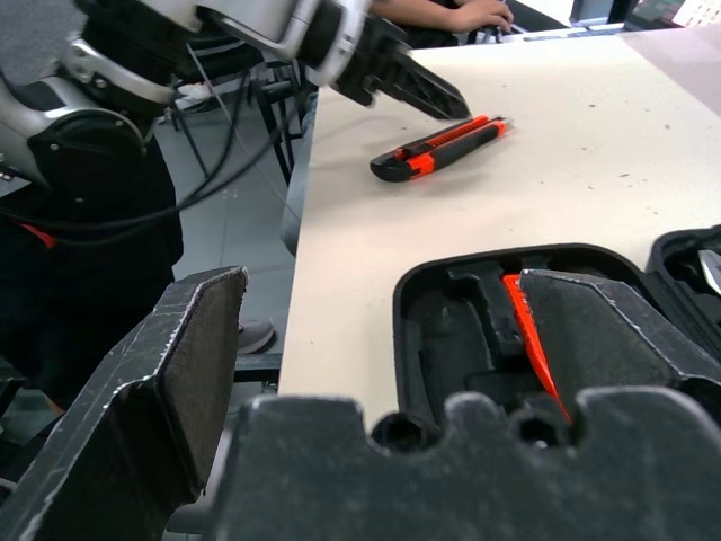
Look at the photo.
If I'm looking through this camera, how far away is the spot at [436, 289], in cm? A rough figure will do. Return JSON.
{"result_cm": 26}
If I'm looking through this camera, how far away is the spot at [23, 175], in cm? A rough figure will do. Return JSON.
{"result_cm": 29}
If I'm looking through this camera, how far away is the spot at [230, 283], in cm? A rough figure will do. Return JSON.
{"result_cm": 9}
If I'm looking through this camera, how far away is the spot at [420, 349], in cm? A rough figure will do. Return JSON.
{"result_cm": 23}
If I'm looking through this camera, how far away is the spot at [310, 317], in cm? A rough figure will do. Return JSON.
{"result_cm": 28}
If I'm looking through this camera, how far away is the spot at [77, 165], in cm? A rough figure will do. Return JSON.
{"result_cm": 29}
